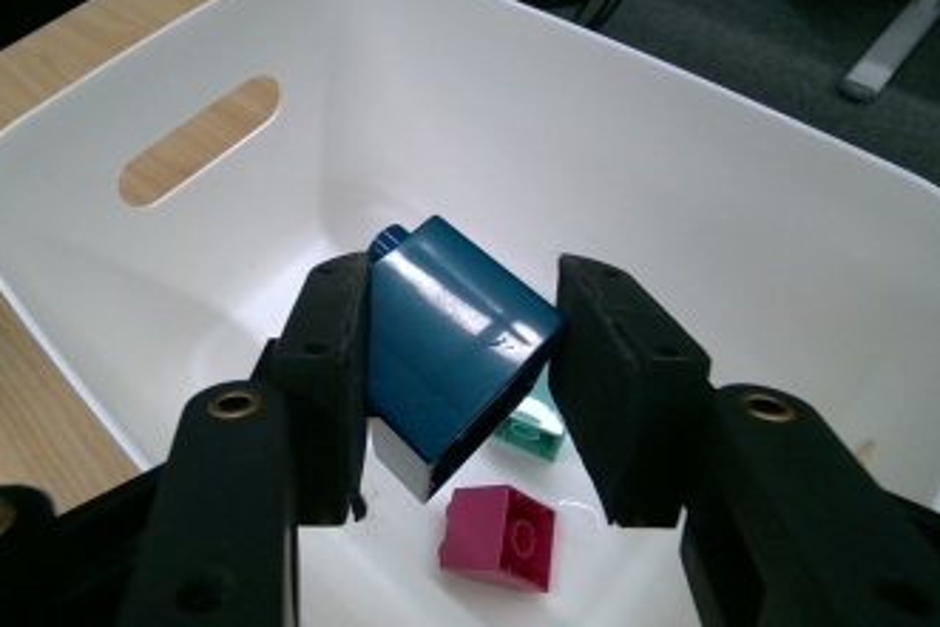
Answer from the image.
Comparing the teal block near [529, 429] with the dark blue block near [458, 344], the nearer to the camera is the dark blue block.
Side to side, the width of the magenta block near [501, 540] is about 4 centimeters.
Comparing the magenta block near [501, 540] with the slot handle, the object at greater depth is the slot handle.
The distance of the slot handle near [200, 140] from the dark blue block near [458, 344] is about 36 centimeters.
